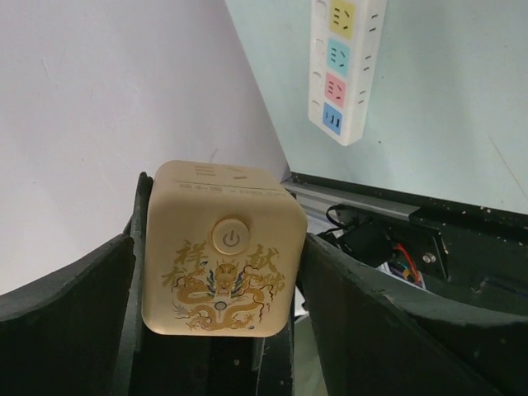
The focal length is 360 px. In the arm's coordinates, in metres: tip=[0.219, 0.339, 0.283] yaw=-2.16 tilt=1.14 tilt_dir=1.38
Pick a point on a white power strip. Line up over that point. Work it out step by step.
White power strip: at (346, 20)
Going straight down, the gripper lands: right of the image
Error right in the image ≈ -0.164 m
Error up in the image ≈ -0.124 m
Image right, in the arm's axes = (cos(yaw), sin(yaw)) = (cos(-2.16), sin(-2.16)) = (-0.556, -0.831)
Image up, in the arm's axes = (-sin(yaw), cos(yaw)) = (0.831, -0.556)
Move = error right × image right + error up × image up = -0.164 × (-0.556, -0.831) + (-0.124) × (0.831, -0.556) = (-0.012, 0.205) m
New position = tip + move = (0.219, 0.339) + (-0.012, 0.205) = (0.207, 0.544) m
Distance to move = √((-0.012)² + 0.205²) = 0.205 m
Lined up before moving (within 0.02 m)? 0.205 ≥ 0.02, so no
